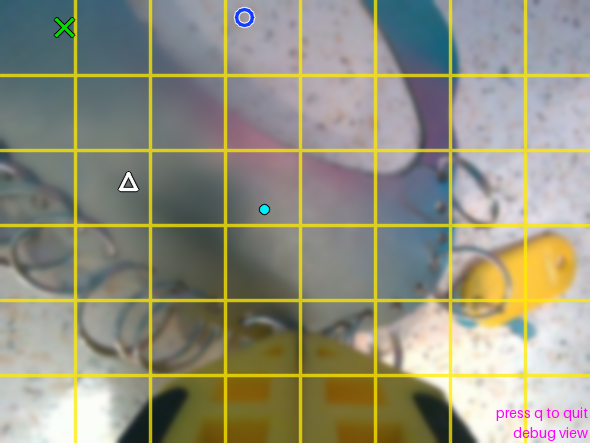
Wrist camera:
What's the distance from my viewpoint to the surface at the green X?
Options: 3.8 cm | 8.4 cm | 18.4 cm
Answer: 8.4 cm
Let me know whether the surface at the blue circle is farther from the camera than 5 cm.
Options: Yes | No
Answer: Yes
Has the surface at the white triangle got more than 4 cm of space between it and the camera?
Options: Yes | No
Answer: Yes
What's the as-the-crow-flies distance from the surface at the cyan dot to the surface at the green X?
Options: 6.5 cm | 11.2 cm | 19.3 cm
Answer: 6.5 cm
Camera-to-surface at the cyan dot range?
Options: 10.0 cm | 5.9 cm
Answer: 10.0 cm
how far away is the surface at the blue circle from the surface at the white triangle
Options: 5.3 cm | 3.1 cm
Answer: 5.3 cm
